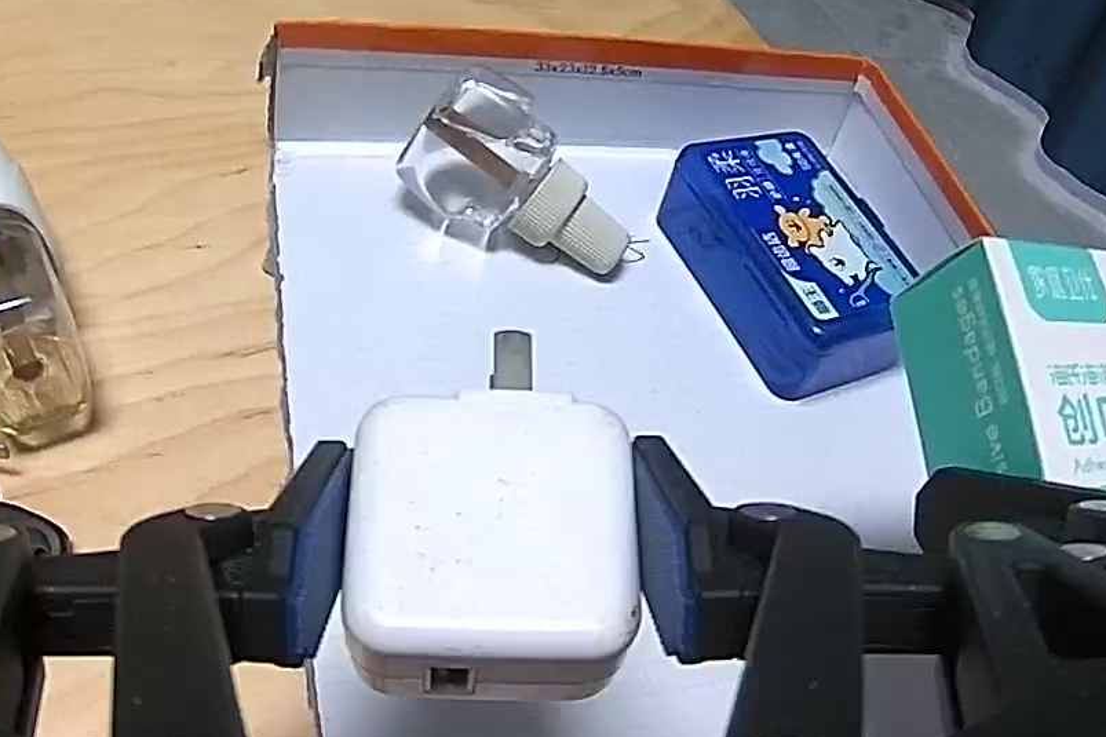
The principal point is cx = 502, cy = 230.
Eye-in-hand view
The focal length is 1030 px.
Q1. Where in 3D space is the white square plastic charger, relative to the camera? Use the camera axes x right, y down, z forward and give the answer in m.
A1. (0.000, 0.040, 0.126)

